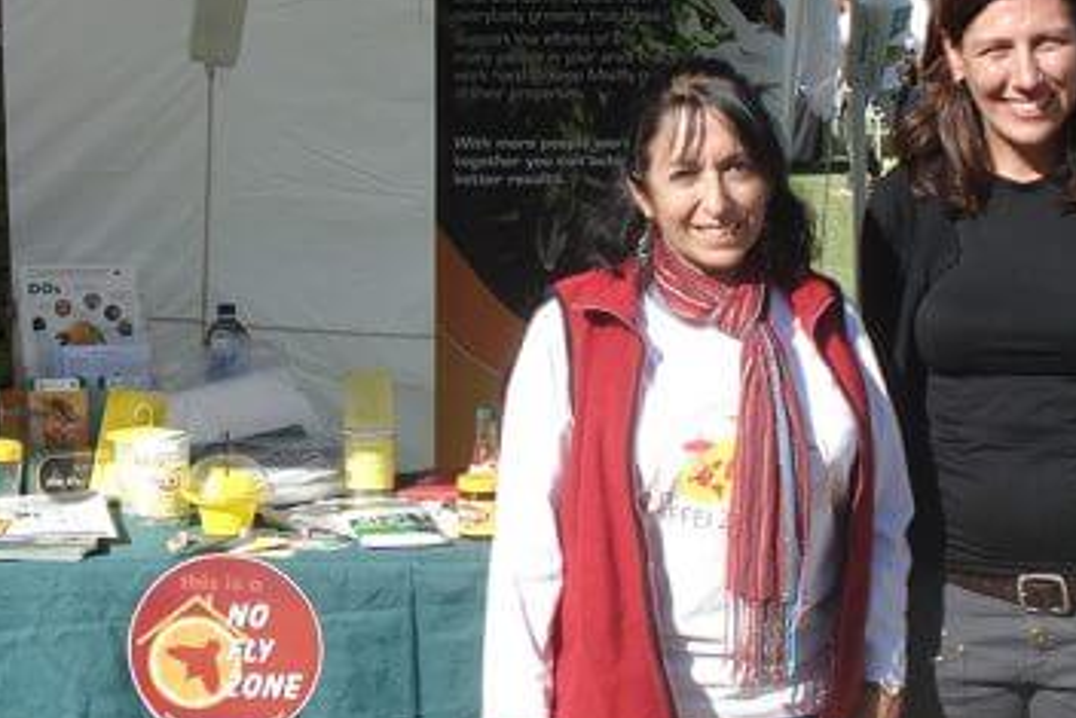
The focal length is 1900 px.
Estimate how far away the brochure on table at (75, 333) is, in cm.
364.5
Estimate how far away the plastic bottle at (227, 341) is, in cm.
392.0
